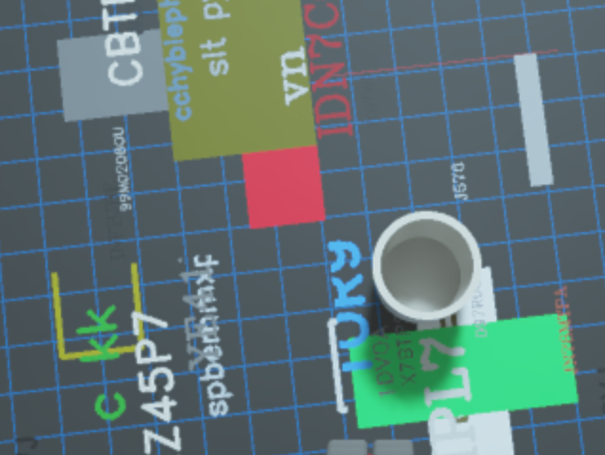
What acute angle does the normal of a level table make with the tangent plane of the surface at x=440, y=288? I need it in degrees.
90

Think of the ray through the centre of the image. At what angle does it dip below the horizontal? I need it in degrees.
79

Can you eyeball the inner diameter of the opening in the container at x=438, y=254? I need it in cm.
2.8

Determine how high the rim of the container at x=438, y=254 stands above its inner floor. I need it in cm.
3.2

